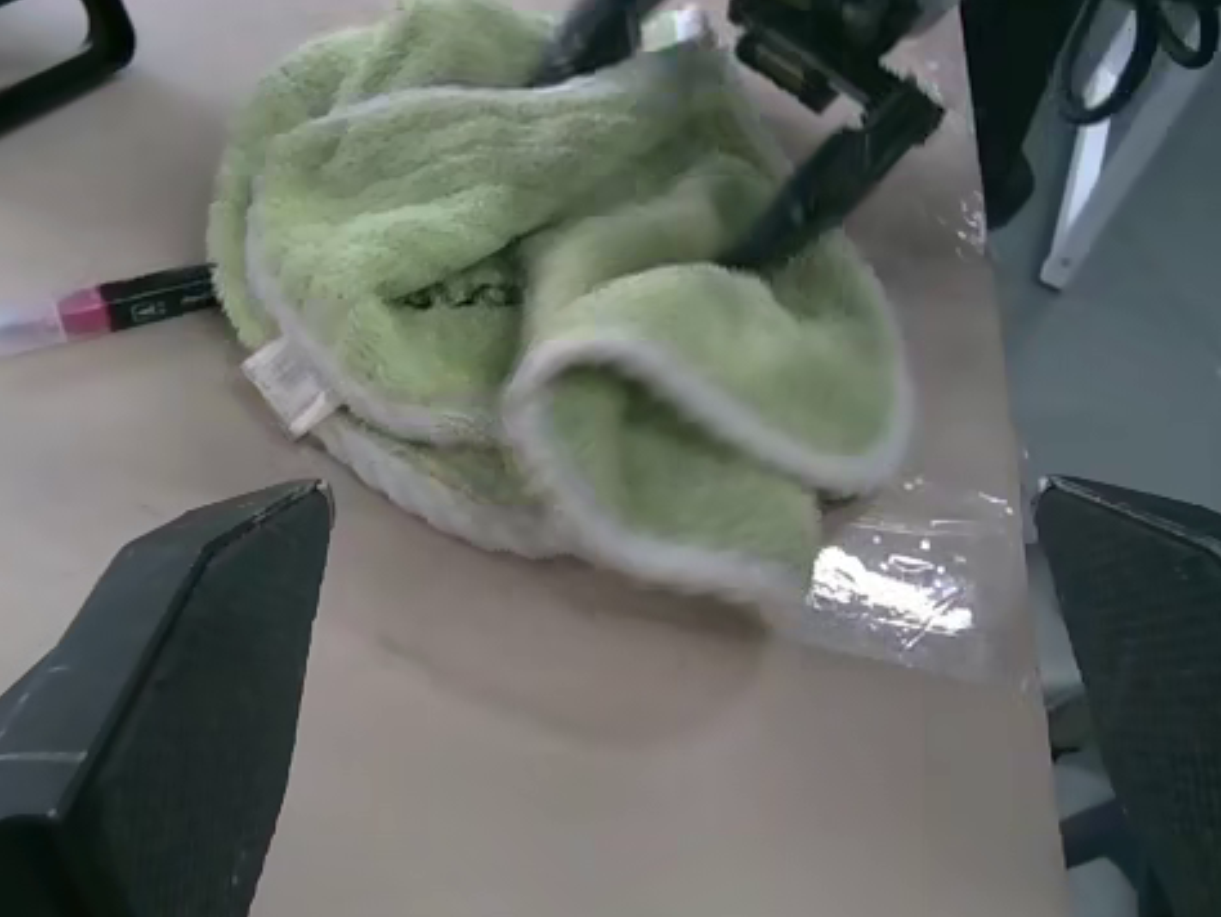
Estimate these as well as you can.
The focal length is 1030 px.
For my lab report, what is the width of the towel?

179 mm

